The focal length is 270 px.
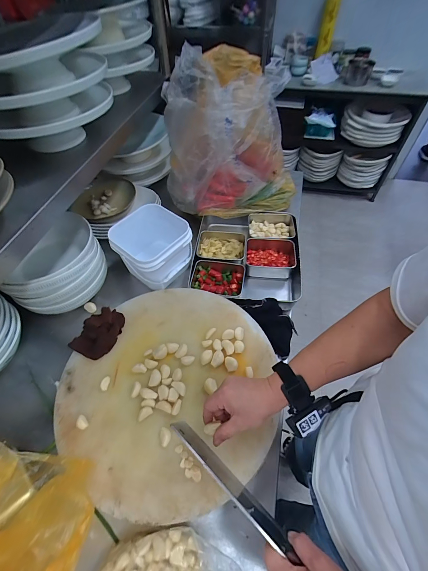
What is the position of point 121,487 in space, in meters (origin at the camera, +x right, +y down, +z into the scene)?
(-0.145, 0.316, 0.420)

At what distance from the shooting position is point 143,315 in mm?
610

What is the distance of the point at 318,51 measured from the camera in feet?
6.369

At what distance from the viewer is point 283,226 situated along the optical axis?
85.0 centimetres

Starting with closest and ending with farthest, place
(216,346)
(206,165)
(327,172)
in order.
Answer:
(216,346)
(206,165)
(327,172)

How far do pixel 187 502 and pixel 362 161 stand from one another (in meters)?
2.439

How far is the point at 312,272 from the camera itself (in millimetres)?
1889

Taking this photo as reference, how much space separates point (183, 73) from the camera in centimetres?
60.9

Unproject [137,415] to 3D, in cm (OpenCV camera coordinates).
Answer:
(-13.9, 23.4, 48.3)

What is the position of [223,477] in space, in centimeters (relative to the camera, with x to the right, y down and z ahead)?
(1.4, 28.2, 39.5)

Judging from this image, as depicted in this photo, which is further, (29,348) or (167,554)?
(29,348)

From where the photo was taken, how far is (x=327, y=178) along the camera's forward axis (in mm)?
2284

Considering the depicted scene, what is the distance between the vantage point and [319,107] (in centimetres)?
196.6

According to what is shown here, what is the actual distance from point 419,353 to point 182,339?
0.417 metres

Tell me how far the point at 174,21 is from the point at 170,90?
133.8cm

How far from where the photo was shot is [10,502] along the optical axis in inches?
14.94

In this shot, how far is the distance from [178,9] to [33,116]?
136.8cm

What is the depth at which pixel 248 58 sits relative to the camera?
647 millimetres

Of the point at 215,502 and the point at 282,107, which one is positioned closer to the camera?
the point at 215,502

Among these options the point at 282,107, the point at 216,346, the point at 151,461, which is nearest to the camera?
the point at 151,461

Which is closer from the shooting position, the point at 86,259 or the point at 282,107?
the point at 86,259

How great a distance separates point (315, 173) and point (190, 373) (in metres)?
2.236

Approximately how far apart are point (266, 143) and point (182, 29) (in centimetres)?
140.3
